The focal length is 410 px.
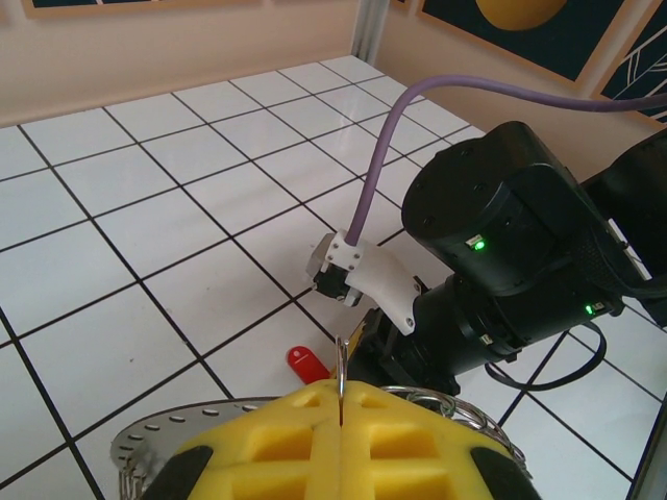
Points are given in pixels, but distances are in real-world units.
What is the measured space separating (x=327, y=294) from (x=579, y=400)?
27.2 cm

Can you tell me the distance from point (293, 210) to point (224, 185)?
3.44 inches

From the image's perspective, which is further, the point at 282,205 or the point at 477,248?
the point at 282,205

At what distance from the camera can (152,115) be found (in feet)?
1.834

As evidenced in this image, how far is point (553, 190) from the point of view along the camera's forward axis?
0.175 m

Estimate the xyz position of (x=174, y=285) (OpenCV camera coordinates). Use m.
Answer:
(-0.144, 0.031, 0.376)

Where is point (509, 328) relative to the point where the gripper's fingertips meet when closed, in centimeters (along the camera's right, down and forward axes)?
(9.8, 0.9, 13.7)

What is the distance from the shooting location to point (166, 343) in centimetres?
33.6

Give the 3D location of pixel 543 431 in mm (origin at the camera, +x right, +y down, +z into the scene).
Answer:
(177, 150, 341)

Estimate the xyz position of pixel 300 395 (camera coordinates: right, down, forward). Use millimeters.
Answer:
(-6, 29, 83)

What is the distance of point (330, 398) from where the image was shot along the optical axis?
8.1 centimetres

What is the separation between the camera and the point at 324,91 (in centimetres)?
69.8

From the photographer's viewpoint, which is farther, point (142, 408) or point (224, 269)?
point (224, 269)

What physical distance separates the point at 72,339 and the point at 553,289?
0.343m

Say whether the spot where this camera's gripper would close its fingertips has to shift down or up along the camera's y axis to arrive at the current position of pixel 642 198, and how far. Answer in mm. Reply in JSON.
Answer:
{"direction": "up", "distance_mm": 60}

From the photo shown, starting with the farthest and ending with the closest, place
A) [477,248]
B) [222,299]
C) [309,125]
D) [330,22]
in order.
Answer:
[330,22] > [309,125] > [222,299] > [477,248]

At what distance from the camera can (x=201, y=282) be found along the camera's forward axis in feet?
1.258

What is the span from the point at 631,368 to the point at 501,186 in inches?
13.77

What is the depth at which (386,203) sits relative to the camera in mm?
516

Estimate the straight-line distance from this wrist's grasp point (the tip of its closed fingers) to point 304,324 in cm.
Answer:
28.2

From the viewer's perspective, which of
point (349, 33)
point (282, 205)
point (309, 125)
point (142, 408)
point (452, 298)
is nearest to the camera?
point (452, 298)

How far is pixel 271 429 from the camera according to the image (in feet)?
0.236

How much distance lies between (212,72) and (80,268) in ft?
1.400

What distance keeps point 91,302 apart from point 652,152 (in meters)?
0.401

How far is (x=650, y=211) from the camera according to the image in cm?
19.1

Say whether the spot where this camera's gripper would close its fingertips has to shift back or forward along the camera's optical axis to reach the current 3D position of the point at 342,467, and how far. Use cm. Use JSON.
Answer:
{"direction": "back", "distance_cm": 3.4}
